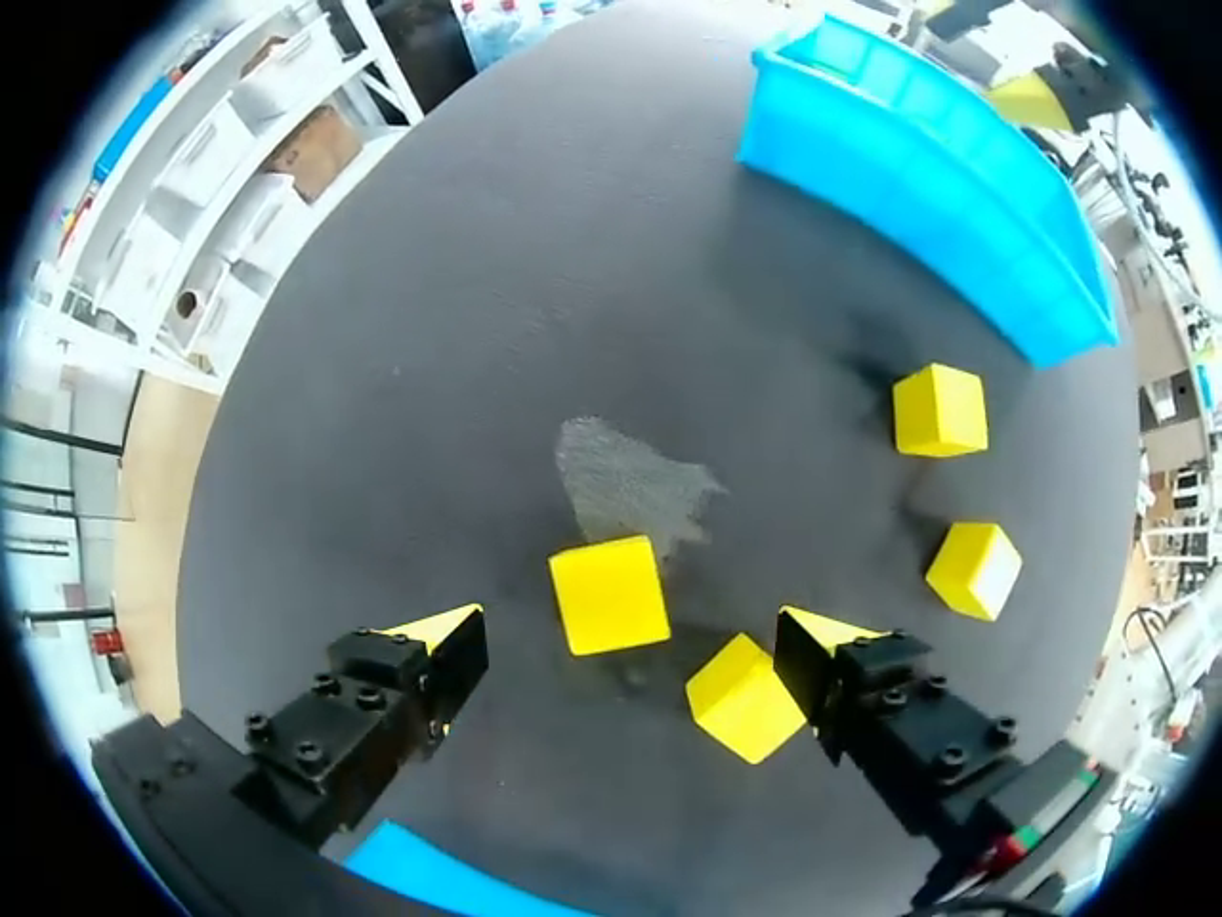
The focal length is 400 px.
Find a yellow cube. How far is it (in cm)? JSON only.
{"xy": [608, 587], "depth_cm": 11.3}
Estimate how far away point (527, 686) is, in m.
0.135
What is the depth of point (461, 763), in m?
0.131
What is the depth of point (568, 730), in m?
0.133
